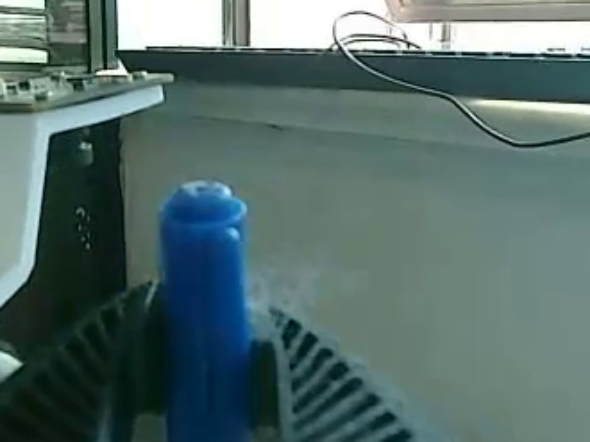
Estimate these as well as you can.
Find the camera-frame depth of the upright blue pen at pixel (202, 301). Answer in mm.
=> Maybe 116 millimeters.
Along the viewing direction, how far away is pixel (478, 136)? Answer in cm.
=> Its depth is about 47.9 centimeters.
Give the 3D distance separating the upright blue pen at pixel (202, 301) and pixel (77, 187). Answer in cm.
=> Approximately 70.1 centimeters.
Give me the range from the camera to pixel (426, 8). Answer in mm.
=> Roughly 1035 millimeters from the viewpoint.
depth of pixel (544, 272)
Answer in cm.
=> Estimated at 51.1 centimeters.
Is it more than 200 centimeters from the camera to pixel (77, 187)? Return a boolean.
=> false
